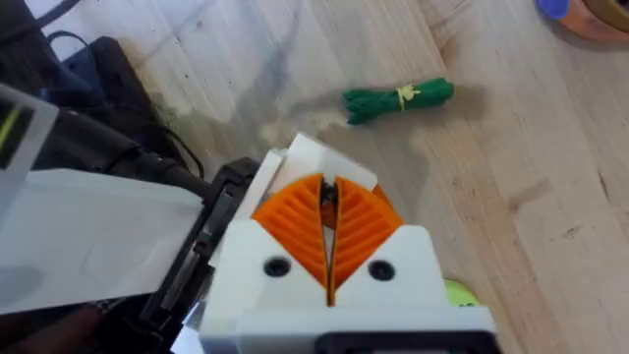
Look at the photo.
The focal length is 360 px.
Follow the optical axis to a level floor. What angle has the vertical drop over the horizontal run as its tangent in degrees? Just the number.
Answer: 76
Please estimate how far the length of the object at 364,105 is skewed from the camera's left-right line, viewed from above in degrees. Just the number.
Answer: 11
